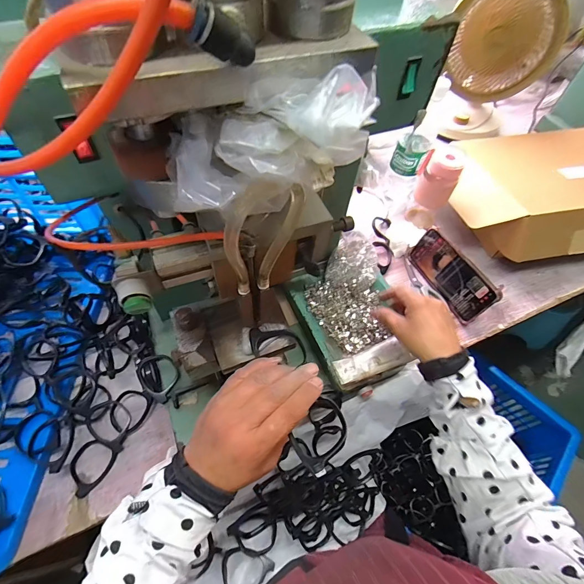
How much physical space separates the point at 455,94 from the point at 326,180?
0.91m

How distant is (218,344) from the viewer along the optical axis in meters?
0.32

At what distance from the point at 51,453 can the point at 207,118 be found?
471 mm

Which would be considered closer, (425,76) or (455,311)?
(425,76)

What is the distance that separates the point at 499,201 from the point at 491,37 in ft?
1.39

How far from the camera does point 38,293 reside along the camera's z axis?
50.9 centimetres

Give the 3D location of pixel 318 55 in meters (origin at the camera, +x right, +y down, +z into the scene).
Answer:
(0.011, -0.100, 0.142)

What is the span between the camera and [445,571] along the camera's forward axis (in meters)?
0.25

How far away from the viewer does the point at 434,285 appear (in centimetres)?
60.2

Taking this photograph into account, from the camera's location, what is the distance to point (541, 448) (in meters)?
0.88

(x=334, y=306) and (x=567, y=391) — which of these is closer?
(x=334, y=306)

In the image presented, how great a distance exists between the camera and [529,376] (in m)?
1.35

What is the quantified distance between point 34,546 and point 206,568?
204mm

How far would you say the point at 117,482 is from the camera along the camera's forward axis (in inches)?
15.89

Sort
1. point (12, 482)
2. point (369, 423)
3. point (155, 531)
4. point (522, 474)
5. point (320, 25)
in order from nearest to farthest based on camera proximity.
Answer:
point (320, 25) < point (155, 531) < point (522, 474) < point (12, 482) < point (369, 423)

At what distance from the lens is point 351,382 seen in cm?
42.5

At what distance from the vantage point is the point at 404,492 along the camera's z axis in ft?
2.57

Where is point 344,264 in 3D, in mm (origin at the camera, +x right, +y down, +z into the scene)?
(80, -42, 511)

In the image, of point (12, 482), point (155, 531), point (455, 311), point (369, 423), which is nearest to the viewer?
point (155, 531)

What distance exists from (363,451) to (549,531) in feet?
0.78

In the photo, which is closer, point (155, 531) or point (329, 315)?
point (155, 531)

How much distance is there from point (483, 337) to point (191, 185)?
0.56m

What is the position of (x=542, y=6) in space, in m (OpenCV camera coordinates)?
(0.490, -0.557, 0.669)
